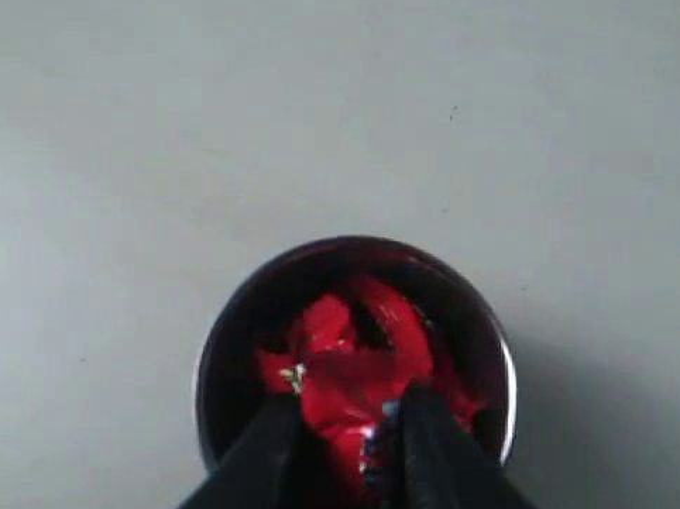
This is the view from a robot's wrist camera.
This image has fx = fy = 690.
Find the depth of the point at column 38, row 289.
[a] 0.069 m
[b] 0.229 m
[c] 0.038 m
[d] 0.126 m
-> [b] 0.229 m
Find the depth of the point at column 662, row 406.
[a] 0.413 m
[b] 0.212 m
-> [b] 0.212 m
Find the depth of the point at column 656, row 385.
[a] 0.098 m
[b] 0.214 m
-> [b] 0.214 m
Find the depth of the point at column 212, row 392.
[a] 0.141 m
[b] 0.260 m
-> [a] 0.141 m
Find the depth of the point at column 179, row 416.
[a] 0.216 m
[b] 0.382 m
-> [a] 0.216 m
